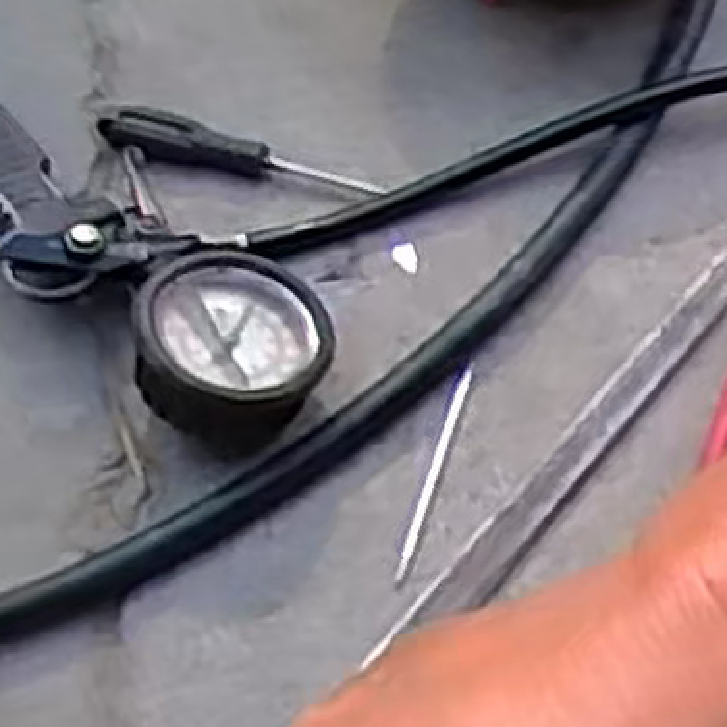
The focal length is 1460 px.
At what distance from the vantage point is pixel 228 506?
554 mm

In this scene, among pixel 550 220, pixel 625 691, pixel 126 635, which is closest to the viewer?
pixel 625 691

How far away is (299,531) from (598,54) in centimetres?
26.8

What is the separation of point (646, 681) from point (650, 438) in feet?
1.076

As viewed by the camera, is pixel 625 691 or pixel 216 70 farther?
pixel 216 70

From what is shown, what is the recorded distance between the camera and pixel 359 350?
1.929ft

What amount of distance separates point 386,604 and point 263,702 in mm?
56

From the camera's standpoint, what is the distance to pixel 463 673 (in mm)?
270

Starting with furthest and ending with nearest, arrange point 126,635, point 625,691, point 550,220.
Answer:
point 550,220 → point 126,635 → point 625,691

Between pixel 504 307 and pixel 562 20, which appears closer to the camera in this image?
pixel 504 307

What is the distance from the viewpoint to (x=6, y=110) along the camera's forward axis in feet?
2.003

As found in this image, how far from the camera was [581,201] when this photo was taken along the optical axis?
601 mm

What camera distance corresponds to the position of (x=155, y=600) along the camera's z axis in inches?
21.40

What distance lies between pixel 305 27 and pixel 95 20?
0.093 metres

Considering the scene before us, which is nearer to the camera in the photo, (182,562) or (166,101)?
(182,562)

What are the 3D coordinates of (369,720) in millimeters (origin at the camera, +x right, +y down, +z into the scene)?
(1, 65, 270)

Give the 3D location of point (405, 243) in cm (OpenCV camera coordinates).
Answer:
(1.8, -5.0, 60.6)

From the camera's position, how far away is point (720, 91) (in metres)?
0.616

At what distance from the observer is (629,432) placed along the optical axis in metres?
0.566

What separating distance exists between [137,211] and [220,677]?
18.8 centimetres

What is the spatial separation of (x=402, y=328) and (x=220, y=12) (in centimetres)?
17.3

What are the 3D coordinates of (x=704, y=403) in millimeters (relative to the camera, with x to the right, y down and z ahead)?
(135, 16, 569)

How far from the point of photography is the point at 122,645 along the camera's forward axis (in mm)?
538
